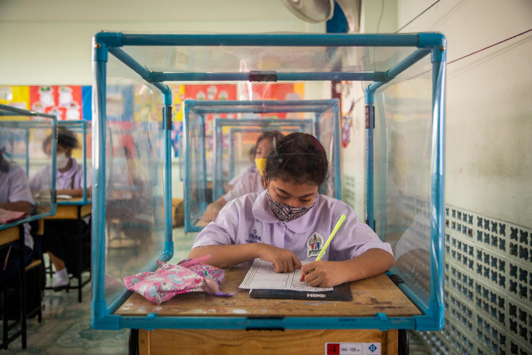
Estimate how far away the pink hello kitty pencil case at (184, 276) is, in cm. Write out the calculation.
Edges: (125, 285), (224, 274)
Real span ≈ 23.3 cm
Apparent span = √((224 − 125)² + (285 − 274)²) = 100 px
Focal length ≈ 360 px
Distance = focal length × real span ÷ apparent span = 360 × 23.3 ÷ 100 = 83.9 cm
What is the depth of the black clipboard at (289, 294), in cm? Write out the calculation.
Edges: (249, 292), (351, 292)
Real span ≈ 23.4 cm
Apparent span = 351 − 249 = 102 px
Distance = focal length × real span ÷ apparent span = 360 × 23.4 ÷ 102 = 82.6 cm
